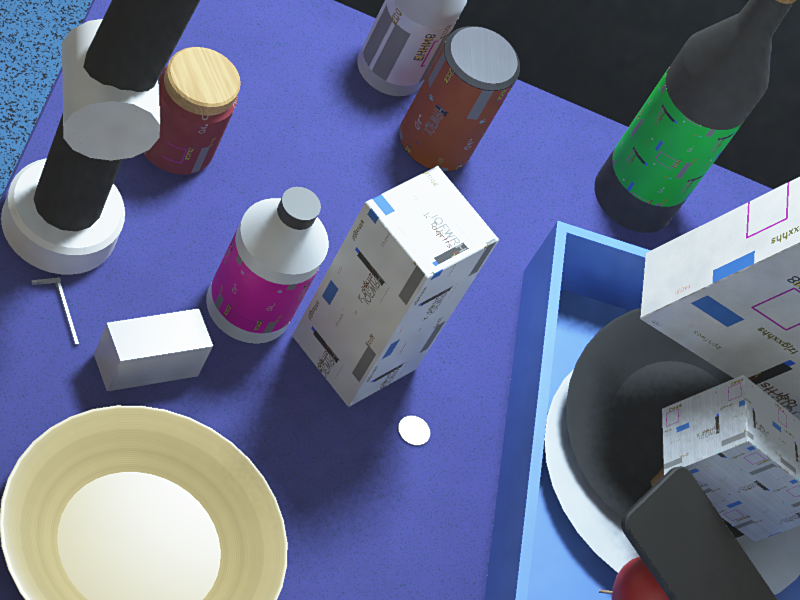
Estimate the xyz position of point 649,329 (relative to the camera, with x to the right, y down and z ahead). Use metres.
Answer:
(0.202, 0.024, 1.893)

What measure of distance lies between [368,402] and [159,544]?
223 millimetres

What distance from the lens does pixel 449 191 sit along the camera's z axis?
5.661ft

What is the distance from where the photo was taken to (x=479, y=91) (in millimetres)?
1890

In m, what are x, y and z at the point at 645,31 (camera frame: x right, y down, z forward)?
(0.231, -0.253, 2.198)

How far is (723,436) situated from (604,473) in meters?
0.129

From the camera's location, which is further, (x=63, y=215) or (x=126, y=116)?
(x=63, y=215)

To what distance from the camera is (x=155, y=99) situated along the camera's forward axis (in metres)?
1.665

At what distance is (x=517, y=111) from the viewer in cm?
205.0

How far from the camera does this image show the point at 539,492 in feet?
6.010

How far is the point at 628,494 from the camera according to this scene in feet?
6.049

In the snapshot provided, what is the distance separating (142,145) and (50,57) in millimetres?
1315

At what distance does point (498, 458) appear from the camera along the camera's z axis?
1.840m

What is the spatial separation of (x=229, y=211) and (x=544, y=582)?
392mm

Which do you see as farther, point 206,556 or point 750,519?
point 750,519

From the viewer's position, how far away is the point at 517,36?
2.242 m
